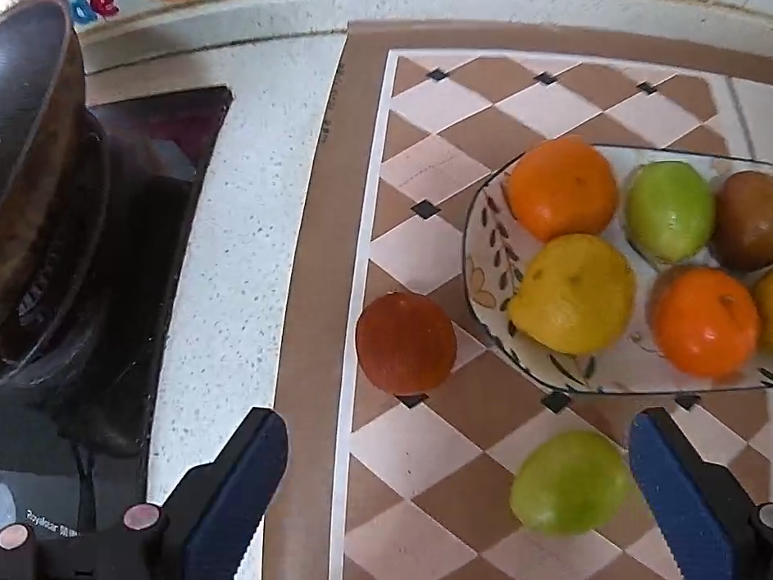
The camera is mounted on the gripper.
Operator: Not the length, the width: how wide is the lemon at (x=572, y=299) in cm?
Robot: Approximately 5.7 cm.
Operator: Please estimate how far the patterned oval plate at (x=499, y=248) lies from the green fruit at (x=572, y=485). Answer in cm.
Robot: Approximately 14.4 cm.
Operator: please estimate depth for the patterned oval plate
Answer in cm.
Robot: Approximately 30.0 cm.
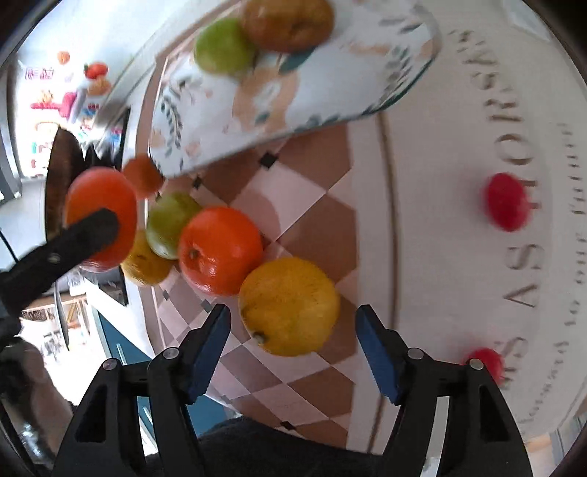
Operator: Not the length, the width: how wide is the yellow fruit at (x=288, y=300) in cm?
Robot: Approximately 5.3 cm.
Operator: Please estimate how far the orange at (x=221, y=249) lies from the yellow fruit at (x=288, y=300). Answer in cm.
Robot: Approximately 5.3 cm.
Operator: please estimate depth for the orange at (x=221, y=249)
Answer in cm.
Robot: Approximately 13.1 cm.
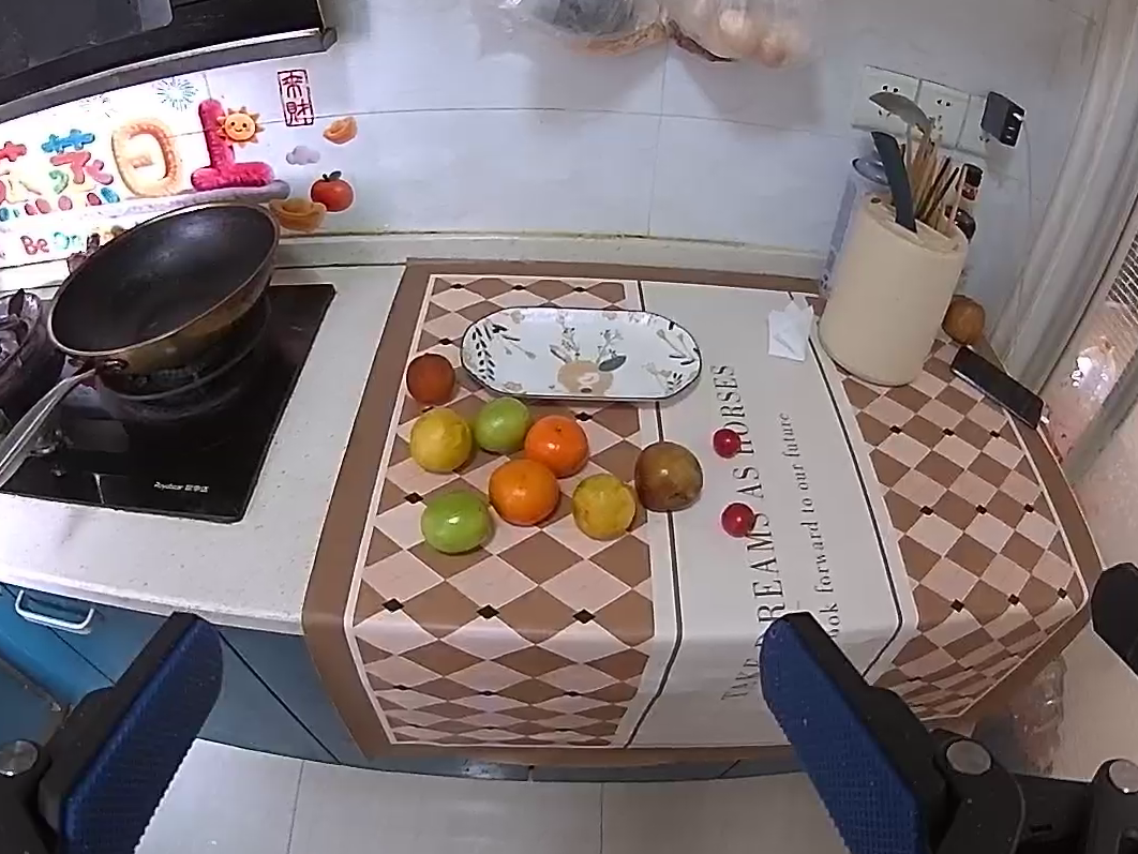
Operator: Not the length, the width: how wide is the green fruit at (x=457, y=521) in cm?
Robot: Approximately 6.2 cm.
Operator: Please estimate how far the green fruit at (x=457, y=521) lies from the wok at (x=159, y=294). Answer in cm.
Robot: Approximately 53.4 cm.
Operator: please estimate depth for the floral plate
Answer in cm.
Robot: Approximately 77.7 cm.
